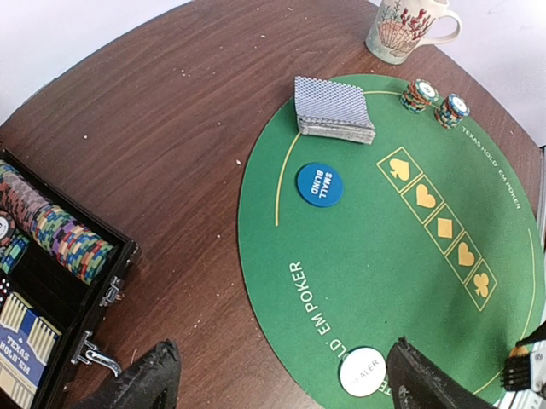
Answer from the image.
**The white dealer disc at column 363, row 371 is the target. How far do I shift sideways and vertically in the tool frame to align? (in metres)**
Shift 0.073 metres right and 0.143 metres down.

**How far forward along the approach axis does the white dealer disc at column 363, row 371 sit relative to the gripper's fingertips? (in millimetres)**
Estimated 86 millimetres.

